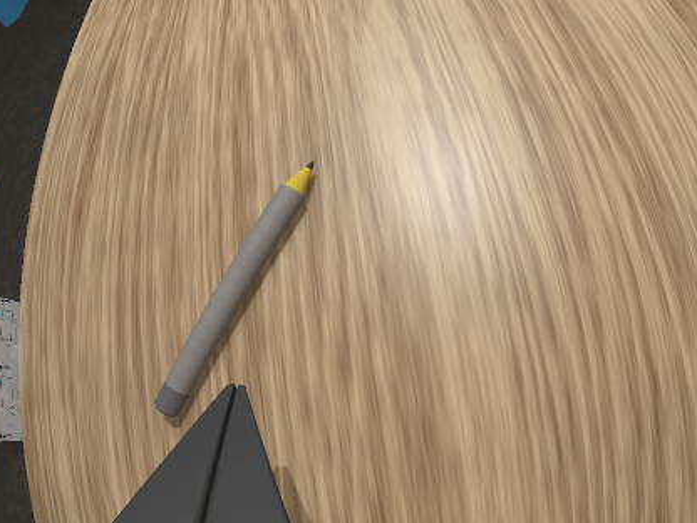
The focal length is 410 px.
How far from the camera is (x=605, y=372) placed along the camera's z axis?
5.14 inches

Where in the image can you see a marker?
[232, 292]

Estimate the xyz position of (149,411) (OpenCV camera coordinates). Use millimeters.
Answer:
(-91, 67, 165)

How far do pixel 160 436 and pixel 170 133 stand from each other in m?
0.157

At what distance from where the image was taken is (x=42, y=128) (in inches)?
50.86

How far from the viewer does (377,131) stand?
179 mm

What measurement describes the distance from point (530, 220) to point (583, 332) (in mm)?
49

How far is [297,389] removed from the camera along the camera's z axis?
154mm

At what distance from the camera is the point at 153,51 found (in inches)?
9.35

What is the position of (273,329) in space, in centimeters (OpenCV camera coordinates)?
(-3.0, 2.7, 16.3)

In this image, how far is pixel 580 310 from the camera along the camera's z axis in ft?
0.457

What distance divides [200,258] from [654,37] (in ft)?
0.883

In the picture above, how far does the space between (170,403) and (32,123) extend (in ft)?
6.047

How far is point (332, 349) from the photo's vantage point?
0.511 feet

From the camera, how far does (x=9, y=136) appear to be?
53.91 inches
